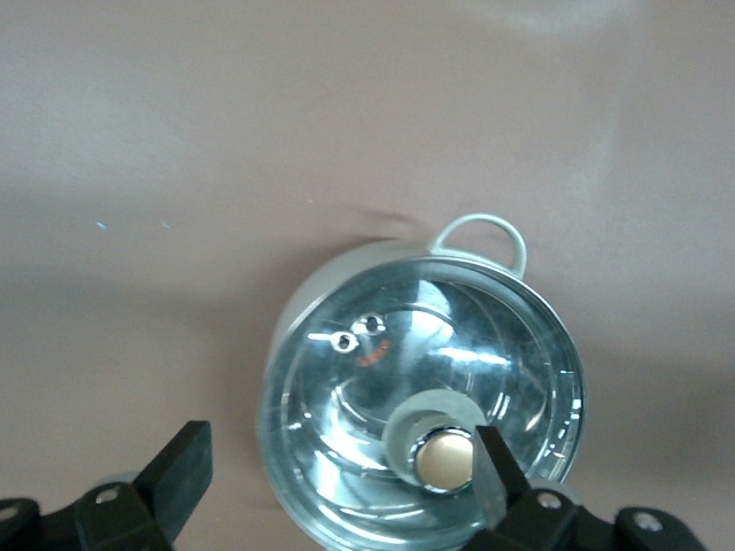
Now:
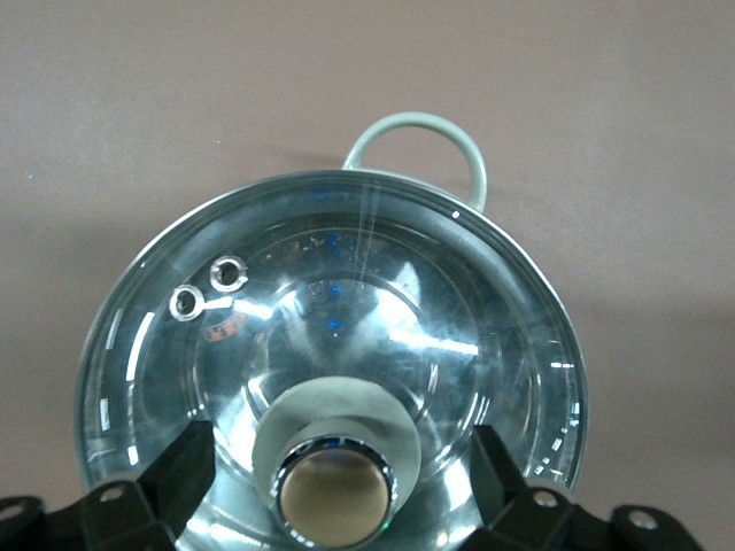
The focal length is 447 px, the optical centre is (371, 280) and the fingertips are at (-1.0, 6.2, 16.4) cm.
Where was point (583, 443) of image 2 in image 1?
[582, 432]
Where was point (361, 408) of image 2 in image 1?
[454, 407]
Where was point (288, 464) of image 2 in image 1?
[419, 443]
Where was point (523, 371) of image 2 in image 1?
[538, 377]
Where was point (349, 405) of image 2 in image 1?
[447, 406]
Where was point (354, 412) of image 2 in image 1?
[450, 410]
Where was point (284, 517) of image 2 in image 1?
[418, 474]
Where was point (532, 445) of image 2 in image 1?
[545, 432]
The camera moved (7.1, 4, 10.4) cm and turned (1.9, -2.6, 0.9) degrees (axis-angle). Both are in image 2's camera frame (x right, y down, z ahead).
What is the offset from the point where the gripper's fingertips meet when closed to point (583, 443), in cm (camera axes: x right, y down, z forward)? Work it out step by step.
Same point in image 1: (582, 432)
Lens distortion: small
Corrected for the turn = (582, 432) rotated by (-1.9, 2.6, -0.9) degrees = (613, 449)
Shift in x = 613 - 583 = 30 px
Pixels from centre = 613 - 371 = 242 px
Depth = (focal length × move right - pixels from centre × move ahead) / shift = (447 × 7.1 - 242 × 10.4) / 30 = (3173.7 - 2516.8) / 30 = 656.9 / 30 = 21.9 cm
Right of the camera ≈ 10.6 cm
Down from the camera ≈ 8.1 cm
From the fingertips = (right, down, depth) - fingertips = (10.6, 8.1, 21.9) - (-1.0, 6.2, 16.4) = (11.6, 1.9, 5.5) cm
Between the fingers? no
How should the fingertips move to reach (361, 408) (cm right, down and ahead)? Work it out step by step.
Same point in image 1: (454, 407)
Lens distortion: small
Corrected for the turn = (454, 407) rotated by (-1.9, 2.6, -0.9) degrees = (478, 423)
Shift in x = 478 - 361 = 117 px
Pixels from centre = 478 - 371 = 107 px
Depth = (focal length × move right - pixels from centre × move ahead) / shift = (447 × 7.1 - 107 × 10.4) / 117 = (3173.7 - 1112.8) / 117 = 2060.9 / 117 = 17.6 cm
Right of the camera = (x - centre x) × depth / focal length = (361 - 371) × 17.6 / 447 = -0.4 cm
Down from the camera = (y - centre y) × depth / focal length = (408 - 280) × 17.6 / 447 = 5.0 cm
From the fingertips = (right, down, depth) - fingertips = (-0.4, 5.0, 17.6) - (-1.0, 6.2, 16.4) = (0.6, -1.2, 1.2) cm
Between the fingers? maybe
